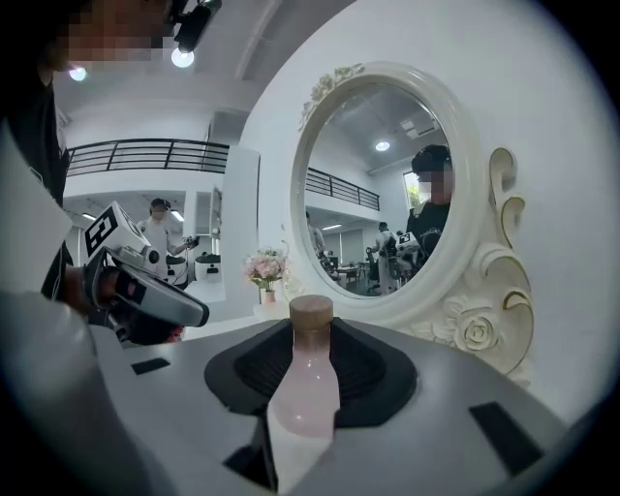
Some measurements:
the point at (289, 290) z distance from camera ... 523 mm
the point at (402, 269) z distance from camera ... 234 mm
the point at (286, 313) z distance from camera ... 495 mm
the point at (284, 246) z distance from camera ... 556 mm
